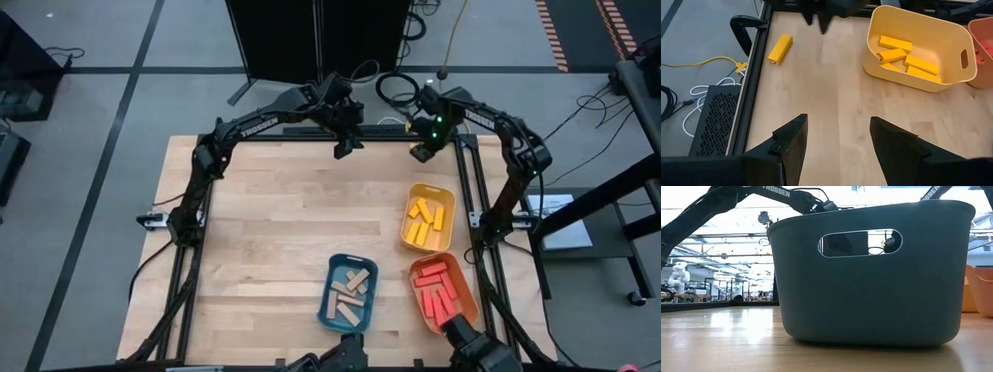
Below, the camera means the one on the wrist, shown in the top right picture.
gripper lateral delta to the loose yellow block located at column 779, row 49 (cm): 11.4 to the left
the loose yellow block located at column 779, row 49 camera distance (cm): 35.6
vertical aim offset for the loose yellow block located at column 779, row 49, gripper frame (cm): 2.5 up
